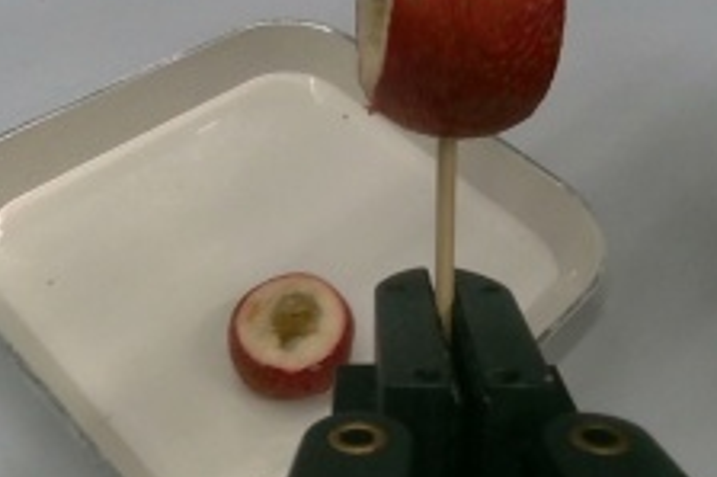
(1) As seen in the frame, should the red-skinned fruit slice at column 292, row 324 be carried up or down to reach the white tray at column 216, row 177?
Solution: up
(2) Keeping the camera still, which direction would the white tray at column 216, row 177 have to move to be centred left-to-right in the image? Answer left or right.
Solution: right
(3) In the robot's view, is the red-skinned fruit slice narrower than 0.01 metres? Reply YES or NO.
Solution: NO
